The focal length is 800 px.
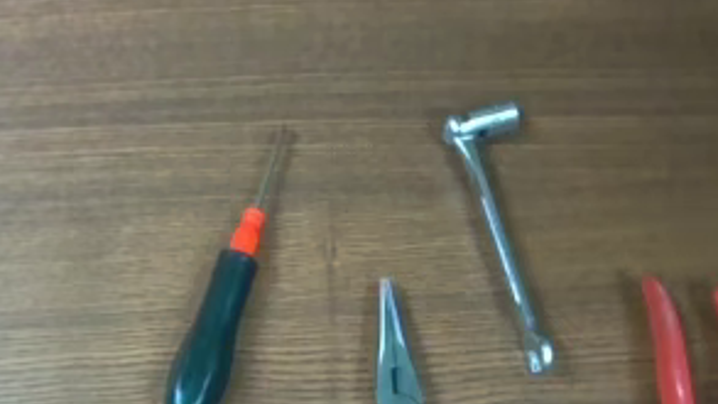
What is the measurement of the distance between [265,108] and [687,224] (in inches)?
8.06

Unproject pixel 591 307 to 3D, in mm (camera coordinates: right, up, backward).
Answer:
(102, -47, -356)

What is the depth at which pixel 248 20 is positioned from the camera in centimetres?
41.0

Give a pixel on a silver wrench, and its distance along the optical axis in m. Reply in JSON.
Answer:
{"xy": [501, 231], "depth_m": 0.363}

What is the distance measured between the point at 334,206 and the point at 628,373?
14.7cm

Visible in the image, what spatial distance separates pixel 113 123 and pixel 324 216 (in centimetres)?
11.0

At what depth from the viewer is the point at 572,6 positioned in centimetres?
43.7

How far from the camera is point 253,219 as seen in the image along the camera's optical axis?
0.34 m

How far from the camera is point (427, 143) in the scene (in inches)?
15.24

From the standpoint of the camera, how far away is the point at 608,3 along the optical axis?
44.0cm

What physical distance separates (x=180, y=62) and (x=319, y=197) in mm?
100

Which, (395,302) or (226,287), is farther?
(395,302)

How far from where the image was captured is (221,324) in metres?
0.32

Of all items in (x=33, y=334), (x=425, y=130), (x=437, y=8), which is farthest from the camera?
(x=437, y=8)

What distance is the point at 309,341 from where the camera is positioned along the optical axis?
33.4 centimetres

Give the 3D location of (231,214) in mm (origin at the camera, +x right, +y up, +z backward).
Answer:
(-58, -6, -358)

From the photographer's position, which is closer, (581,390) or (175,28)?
(581,390)

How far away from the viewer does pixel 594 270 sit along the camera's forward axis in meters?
0.36
